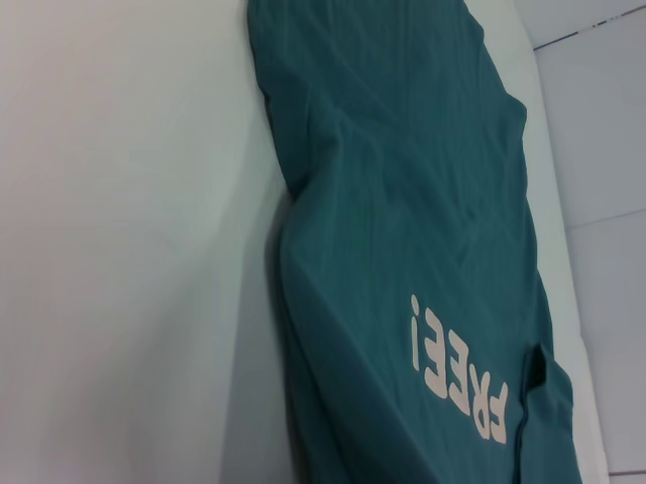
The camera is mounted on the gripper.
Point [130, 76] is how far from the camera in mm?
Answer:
213 millimetres or so.
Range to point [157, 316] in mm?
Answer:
I'd say 198 millimetres.
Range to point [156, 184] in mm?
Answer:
Somewhere near 211 millimetres.
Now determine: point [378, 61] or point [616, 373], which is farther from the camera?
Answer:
Probably point [616, 373].
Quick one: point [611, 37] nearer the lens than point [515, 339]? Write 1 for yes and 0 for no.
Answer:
0
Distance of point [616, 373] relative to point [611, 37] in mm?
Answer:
Around 584 millimetres, point to point.
